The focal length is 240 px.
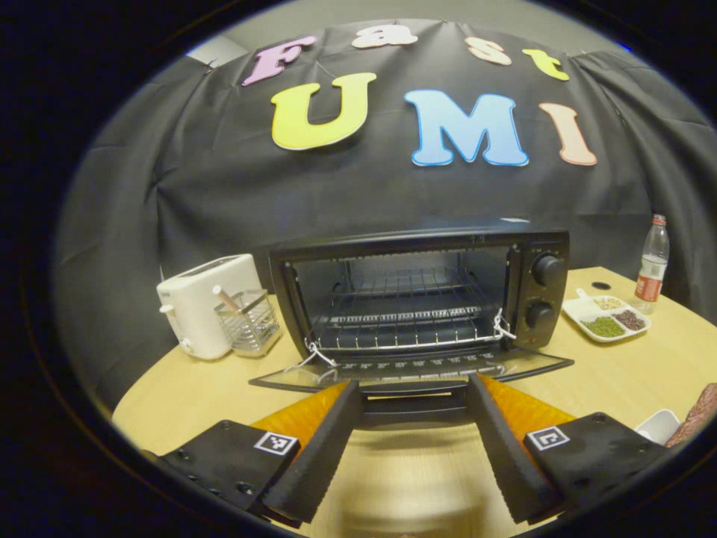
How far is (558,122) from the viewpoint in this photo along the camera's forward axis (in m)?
0.451

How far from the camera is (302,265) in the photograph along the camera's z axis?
0.305 meters

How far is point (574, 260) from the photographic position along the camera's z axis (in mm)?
535

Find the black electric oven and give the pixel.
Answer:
(421, 291)

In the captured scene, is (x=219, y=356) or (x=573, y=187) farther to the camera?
(x=573, y=187)

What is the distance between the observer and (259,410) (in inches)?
10.14

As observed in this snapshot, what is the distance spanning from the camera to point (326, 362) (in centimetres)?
33.4

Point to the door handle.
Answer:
[414,403]

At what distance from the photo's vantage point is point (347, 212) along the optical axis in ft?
2.110

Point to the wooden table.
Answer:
(638,373)

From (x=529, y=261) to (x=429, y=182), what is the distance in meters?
0.459

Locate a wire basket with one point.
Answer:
[248,329]

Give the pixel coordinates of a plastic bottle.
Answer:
[649,261]

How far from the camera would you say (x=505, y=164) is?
535 millimetres

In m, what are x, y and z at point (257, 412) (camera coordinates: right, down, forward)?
(-0.153, 0.218, 0.253)

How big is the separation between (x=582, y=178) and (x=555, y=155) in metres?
0.136

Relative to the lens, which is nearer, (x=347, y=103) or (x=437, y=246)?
(x=437, y=246)

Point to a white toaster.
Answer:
(201,314)

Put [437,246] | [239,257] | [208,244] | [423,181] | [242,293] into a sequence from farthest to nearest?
[208,244] > [423,181] > [239,257] > [242,293] > [437,246]

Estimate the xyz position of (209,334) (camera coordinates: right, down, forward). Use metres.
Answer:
(-0.298, 0.136, 0.384)

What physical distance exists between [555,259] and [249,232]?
2.442 ft

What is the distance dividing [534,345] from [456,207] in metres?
0.472

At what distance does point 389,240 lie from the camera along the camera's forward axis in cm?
23.6
